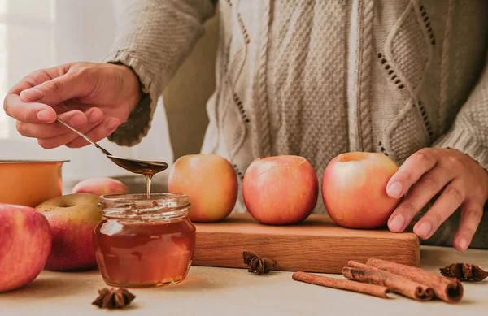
How wide is the glass jar of honey, so I know how far to open the claw (mm)?
about 82 millimeters
Guess the length of the star anise at [113, 298]. [mm]
about 33 millimeters
What's the z-distance of the spice on table at [342, 283] from the camera (mm)?
about 650 millimeters
